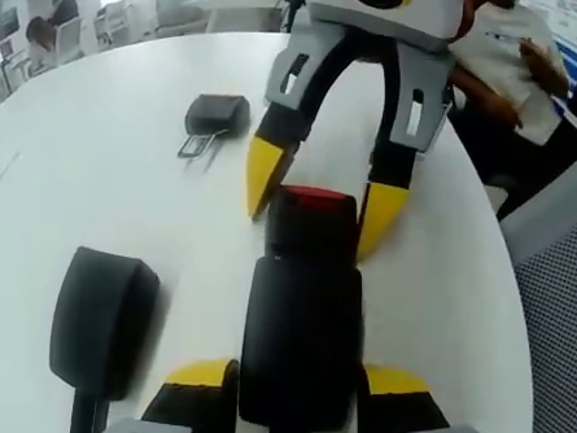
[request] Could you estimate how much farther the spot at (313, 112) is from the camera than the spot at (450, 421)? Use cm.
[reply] 6.0
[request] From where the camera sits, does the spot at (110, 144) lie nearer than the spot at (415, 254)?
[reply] No.
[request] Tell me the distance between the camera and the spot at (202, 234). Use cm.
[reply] 16.4
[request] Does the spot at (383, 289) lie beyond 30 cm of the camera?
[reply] No.
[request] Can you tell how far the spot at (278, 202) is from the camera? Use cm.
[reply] 14.9
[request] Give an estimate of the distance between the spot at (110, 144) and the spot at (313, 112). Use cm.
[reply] 19.8
